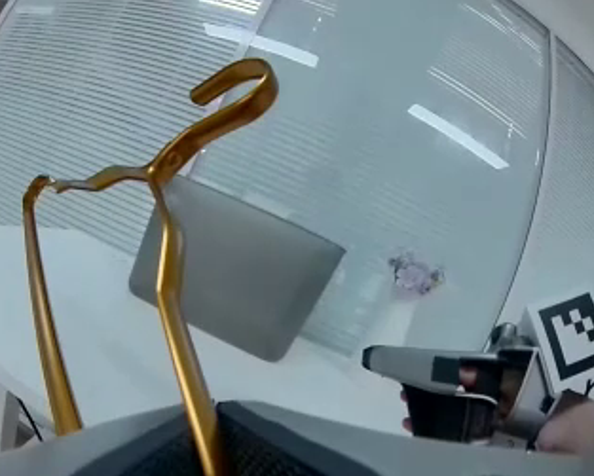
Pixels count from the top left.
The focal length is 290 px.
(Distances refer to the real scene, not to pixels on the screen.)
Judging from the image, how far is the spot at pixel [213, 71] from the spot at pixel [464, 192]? 0.866 meters
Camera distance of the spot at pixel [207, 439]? 0.080 meters
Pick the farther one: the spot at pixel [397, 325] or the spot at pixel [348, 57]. the spot at pixel [348, 57]
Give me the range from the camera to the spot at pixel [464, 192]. 0.915 meters
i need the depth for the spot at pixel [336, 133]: 0.855 meters
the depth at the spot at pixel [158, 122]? 0.770 meters
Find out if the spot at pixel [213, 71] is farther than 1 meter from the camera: no
